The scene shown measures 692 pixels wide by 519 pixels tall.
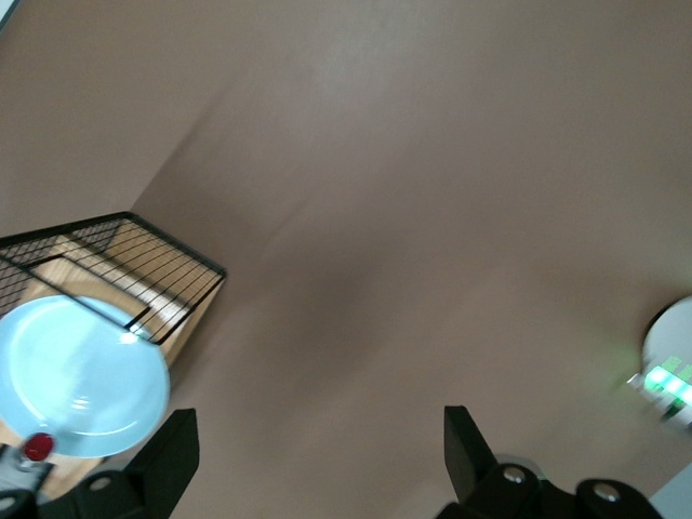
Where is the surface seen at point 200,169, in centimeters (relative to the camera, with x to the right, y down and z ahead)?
(-19.8, -12.3, 55.7)

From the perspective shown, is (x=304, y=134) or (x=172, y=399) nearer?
(x=304, y=134)

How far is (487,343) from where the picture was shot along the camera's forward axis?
0.636 metres

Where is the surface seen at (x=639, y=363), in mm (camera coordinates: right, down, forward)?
(460, 162, 655)

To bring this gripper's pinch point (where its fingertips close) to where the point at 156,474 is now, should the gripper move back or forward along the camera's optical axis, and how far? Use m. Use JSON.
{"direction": "back", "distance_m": 0.047}

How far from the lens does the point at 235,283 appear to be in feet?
1.956

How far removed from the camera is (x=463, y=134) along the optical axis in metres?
0.560

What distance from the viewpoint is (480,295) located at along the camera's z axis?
2.024 feet

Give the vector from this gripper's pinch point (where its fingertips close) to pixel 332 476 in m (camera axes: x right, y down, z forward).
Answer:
(-0.016, 0.293, 0.518)

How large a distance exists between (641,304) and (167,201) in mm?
711

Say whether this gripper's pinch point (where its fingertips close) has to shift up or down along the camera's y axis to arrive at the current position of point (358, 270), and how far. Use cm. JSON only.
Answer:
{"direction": "up", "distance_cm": 4.6}

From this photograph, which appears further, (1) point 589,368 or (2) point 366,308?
(1) point 589,368

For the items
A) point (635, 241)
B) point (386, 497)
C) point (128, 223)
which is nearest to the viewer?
point (128, 223)

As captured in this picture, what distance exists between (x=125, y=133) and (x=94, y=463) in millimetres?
430

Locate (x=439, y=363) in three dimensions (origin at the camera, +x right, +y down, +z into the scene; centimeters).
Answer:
(13.9, 15.7, 64.0)

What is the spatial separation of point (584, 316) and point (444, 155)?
1.079ft

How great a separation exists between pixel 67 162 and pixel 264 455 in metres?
0.515

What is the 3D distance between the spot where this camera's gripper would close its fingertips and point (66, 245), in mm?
381

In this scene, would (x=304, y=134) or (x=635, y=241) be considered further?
(x=635, y=241)

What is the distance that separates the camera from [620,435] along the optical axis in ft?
2.250

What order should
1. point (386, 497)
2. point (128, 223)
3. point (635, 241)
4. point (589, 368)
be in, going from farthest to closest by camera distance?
point (386, 497) → point (589, 368) → point (635, 241) → point (128, 223)

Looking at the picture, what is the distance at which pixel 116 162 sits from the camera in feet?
1.803

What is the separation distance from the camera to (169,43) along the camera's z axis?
1.703ft

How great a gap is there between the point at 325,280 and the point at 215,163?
21.9cm

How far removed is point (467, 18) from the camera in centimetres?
52.6

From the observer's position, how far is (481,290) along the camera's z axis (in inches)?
24.21

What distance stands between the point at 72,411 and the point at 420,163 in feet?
1.676
